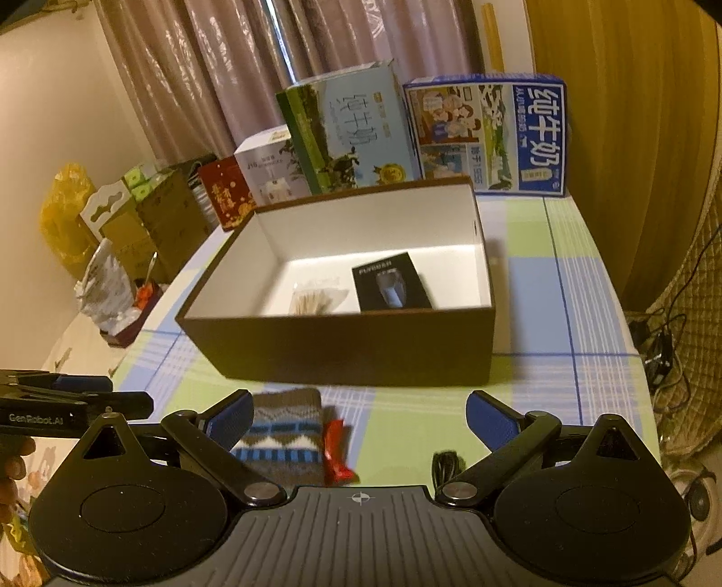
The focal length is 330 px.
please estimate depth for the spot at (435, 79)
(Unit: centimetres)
The camera is 46.9 centimetres from the spot at (435, 79).
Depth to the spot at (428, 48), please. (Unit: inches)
I'd estimate 42.0 inches.
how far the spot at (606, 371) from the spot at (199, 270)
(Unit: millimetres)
That's roughly 725 millimetres.
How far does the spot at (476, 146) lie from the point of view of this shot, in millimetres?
Looks like 519 millimetres.
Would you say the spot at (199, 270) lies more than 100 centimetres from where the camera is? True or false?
False.
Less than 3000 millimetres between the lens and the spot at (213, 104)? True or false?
True.
